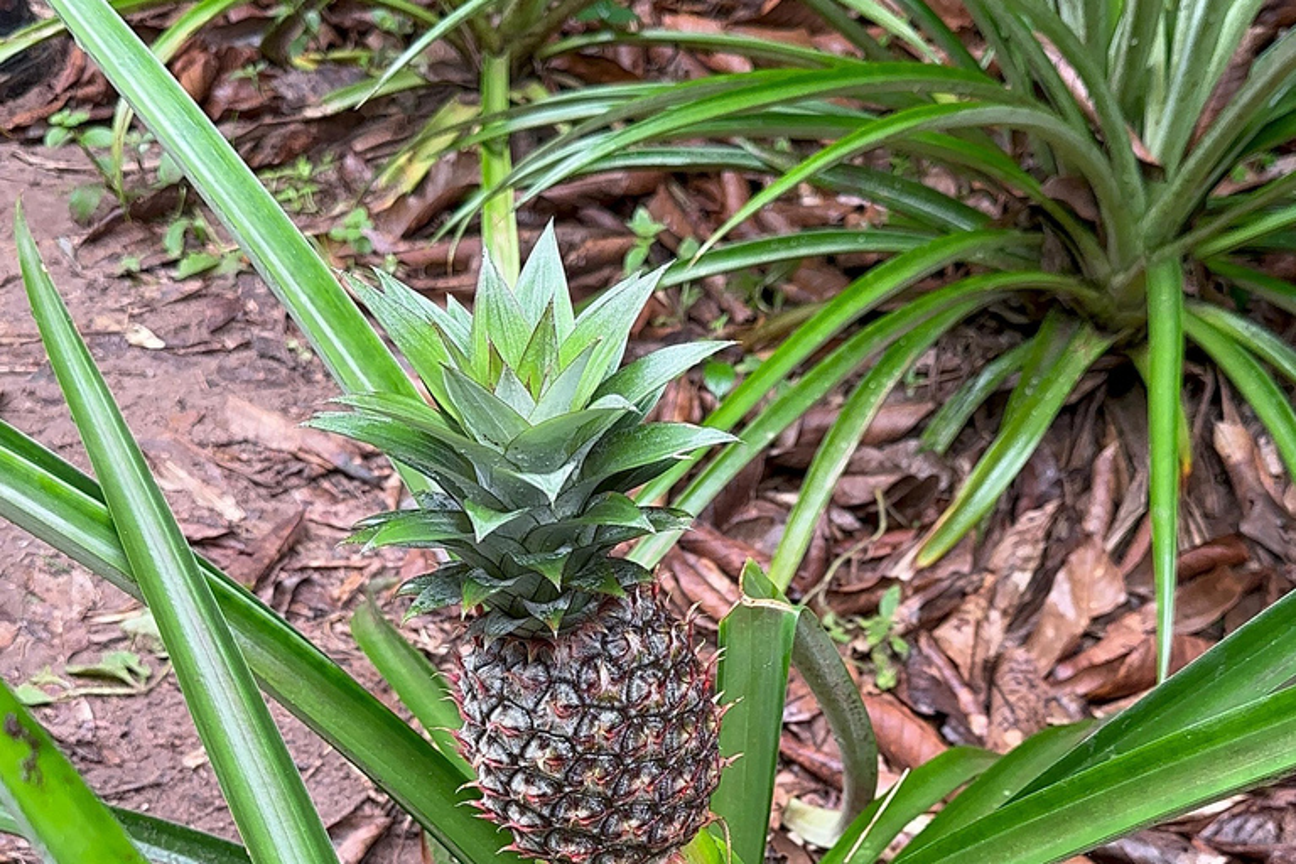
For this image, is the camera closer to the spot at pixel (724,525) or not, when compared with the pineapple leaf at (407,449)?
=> No.
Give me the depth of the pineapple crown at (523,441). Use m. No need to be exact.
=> 0.53 m.
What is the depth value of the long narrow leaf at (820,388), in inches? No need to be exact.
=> 34 in.
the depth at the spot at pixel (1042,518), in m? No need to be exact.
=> 0.98 m.
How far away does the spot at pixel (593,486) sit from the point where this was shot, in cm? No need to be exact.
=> 56 cm.
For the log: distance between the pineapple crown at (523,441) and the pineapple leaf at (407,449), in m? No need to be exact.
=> 0.05 m.
